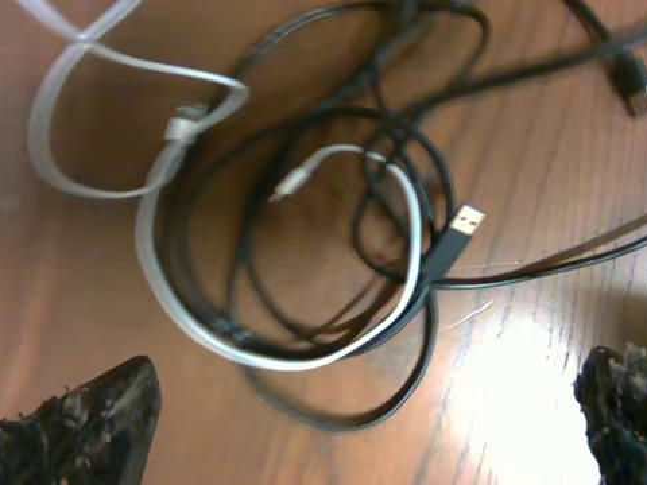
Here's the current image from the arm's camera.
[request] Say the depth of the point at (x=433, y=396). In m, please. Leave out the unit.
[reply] 0.244
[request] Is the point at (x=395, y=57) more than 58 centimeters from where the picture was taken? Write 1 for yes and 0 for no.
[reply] 0
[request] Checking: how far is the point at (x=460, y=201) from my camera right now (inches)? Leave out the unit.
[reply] 9.4
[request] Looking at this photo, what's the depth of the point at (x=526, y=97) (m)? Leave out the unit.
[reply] 0.231
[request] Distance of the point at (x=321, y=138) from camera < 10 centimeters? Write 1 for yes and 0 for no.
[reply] 0
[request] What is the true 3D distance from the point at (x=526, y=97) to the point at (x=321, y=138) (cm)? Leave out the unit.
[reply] 11.6
